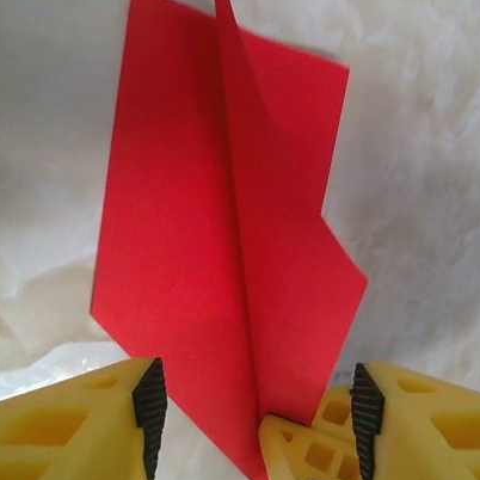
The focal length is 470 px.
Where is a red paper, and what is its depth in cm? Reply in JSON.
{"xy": [225, 278], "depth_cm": 17.6}
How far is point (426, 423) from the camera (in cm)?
6.7
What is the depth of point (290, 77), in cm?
18.2
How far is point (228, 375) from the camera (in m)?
0.185
